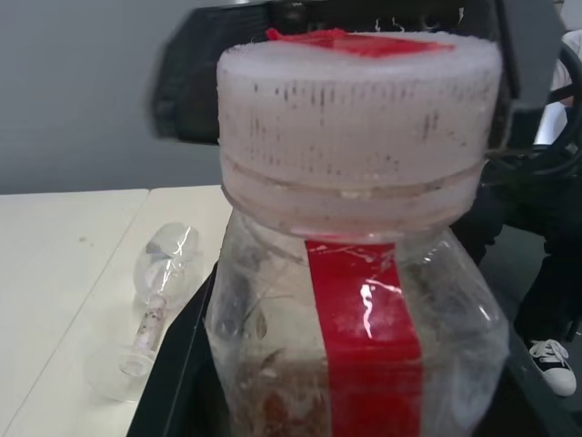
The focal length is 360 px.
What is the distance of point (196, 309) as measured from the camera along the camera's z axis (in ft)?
0.23

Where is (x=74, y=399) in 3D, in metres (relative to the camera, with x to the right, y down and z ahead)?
(-0.175, 0.146, 0.287)

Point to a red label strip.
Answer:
(365,337)

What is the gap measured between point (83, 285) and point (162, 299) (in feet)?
0.45

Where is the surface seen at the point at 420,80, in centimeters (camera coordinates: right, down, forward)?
(2.2, -2.4, 6.0)

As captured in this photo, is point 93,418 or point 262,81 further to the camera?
point 93,418

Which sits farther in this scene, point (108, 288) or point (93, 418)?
point (108, 288)

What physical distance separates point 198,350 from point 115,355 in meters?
0.31

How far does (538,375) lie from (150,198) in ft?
1.86

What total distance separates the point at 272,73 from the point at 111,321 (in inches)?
14.32

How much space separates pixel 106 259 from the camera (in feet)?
1.44

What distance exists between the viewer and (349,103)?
6.1 cm

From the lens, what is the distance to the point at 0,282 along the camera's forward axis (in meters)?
0.40

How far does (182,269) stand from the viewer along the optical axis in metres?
0.36

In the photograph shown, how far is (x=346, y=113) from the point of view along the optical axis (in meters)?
0.06

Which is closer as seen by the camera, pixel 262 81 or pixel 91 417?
pixel 262 81

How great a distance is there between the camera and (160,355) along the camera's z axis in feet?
0.21

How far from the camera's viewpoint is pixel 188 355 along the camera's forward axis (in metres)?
0.06
